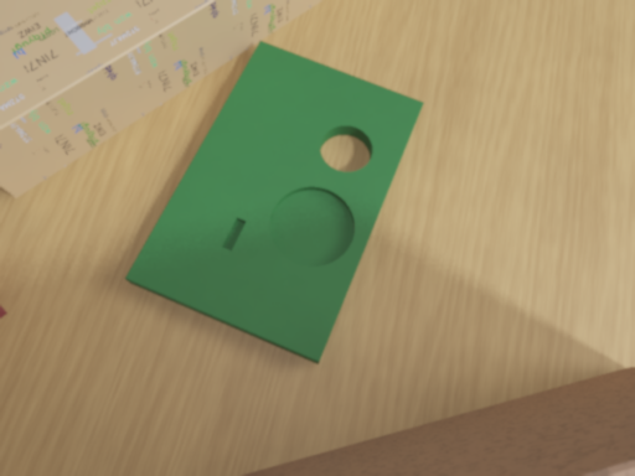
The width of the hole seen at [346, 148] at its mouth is 2.7 cm.
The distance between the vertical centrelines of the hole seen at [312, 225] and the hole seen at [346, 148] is 4.6 cm.
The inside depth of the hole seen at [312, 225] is 0.4 cm.
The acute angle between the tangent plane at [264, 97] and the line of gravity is 90°.
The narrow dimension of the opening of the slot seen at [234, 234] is 0.5 cm.
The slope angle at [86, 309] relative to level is 0°.
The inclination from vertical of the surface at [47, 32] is 90°.
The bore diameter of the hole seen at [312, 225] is 4.2 cm.
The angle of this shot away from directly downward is 19°.
